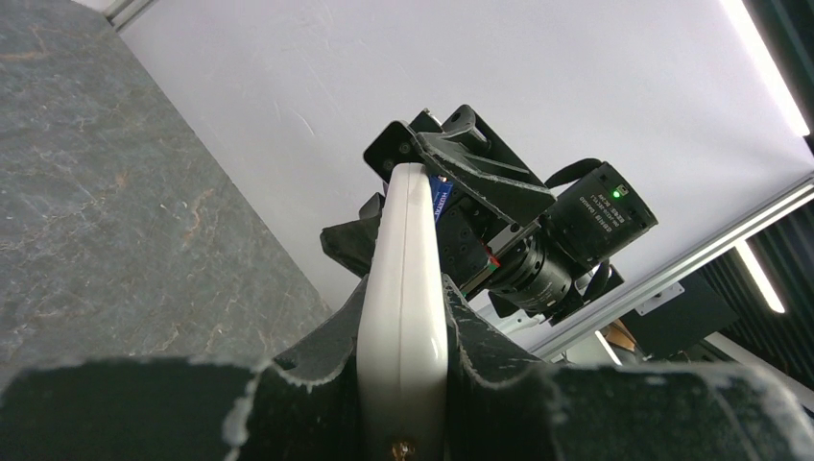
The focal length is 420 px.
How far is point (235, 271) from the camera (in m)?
0.597
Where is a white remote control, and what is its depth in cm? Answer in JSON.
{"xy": [403, 318], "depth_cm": 7.9}
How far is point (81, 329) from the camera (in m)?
0.343
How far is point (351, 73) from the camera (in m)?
0.789
